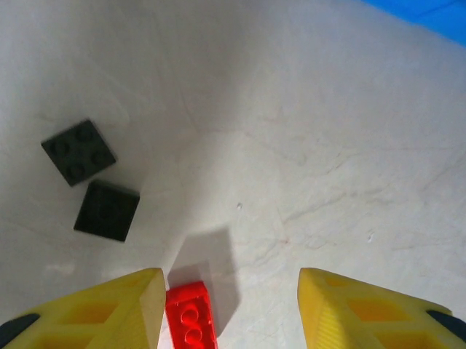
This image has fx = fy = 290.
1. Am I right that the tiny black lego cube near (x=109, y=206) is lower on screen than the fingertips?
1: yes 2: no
2
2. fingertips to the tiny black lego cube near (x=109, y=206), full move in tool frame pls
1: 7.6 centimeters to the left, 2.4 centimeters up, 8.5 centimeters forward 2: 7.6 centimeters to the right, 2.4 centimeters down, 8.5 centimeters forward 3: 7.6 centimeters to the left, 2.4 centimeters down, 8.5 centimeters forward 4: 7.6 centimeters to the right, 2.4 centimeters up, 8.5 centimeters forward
3
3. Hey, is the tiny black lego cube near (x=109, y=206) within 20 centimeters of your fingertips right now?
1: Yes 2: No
1
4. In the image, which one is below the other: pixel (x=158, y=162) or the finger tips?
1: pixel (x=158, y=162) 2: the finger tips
2
